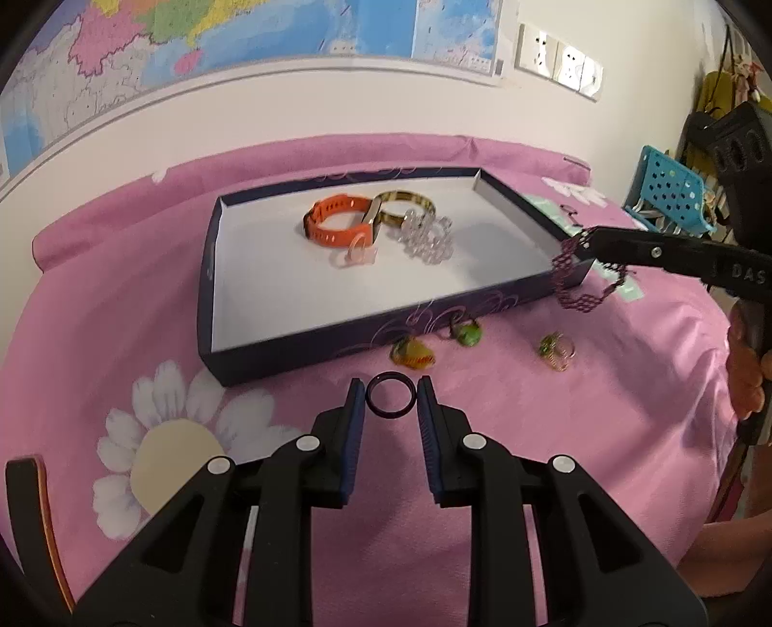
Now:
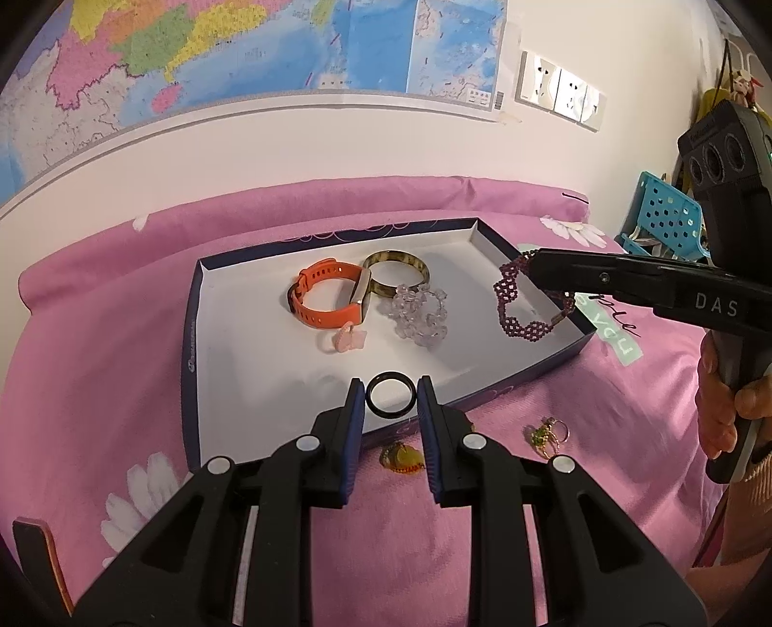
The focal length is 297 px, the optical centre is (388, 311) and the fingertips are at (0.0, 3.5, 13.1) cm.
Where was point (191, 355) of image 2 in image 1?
[210, 267]
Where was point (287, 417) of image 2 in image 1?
[301, 318]
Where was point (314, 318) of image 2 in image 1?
[327, 236]
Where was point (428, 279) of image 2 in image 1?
[434, 213]
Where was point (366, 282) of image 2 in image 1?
[376, 211]
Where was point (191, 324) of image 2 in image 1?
[211, 245]
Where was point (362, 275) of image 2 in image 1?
[372, 205]
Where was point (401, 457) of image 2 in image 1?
[411, 351]
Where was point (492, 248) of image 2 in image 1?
[494, 193]
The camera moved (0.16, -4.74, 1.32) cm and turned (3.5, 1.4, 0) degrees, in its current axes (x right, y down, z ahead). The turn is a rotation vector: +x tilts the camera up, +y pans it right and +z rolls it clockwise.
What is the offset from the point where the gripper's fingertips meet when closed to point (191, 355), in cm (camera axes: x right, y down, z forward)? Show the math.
Match in image 1: (210, 267)
Lens distortion: too large to triangulate
Depth by eye: about 15.7 cm
Right of the camera: about -12.5 cm
Down from the camera: about 2.8 cm
Offset = (right, down, depth) - fingertips = (-12.5, 2.8, 15.7) - (0.0, 3.5, 13.1) = (-12.5, -0.7, 2.6) cm
Is that point where the fingertips would close? no
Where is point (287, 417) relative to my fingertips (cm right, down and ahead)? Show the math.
Match in image 1: (301, 318)
Lens distortion: too large to triangulate
Depth by eye: about 16.0 cm
Right of the camera: about -6.0 cm
Down from the camera: about 6.3 cm
Offset = (right, down, depth) - fingertips = (-6.0, 6.3, 16.0) - (0.0, 3.5, 13.1) = (-6.0, 2.8, 2.9) cm
Is that point where the fingertips would close? no
